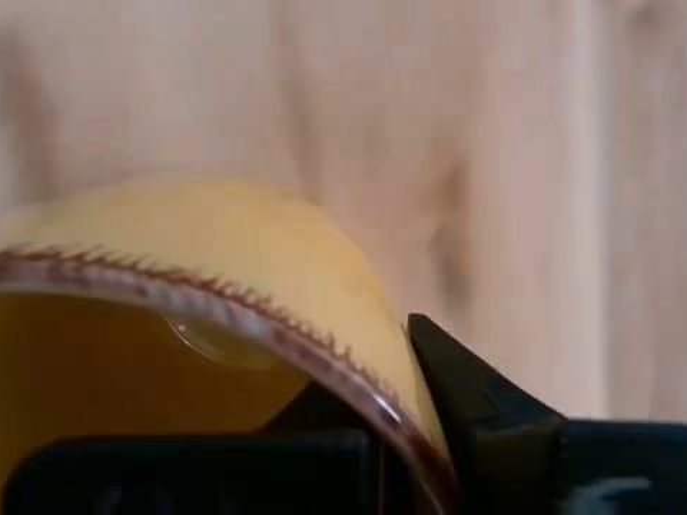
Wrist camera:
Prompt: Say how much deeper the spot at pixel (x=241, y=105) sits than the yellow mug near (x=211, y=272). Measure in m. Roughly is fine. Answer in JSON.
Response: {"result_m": 0.07}

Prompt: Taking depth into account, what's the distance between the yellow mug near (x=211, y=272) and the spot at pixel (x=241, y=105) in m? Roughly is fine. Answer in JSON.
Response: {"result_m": 0.09}

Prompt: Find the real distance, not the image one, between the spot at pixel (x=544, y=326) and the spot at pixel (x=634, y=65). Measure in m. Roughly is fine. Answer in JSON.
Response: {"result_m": 0.09}

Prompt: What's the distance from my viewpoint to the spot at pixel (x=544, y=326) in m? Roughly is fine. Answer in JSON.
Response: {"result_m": 0.16}

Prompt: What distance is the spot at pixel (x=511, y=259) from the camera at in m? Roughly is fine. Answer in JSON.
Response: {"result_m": 0.15}

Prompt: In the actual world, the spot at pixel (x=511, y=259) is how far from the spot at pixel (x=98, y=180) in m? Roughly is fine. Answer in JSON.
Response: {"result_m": 0.13}

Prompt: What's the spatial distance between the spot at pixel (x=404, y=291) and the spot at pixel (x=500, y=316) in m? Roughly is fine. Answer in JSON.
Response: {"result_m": 0.03}

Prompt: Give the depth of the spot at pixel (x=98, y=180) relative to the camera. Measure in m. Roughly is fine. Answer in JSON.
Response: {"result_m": 0.14}

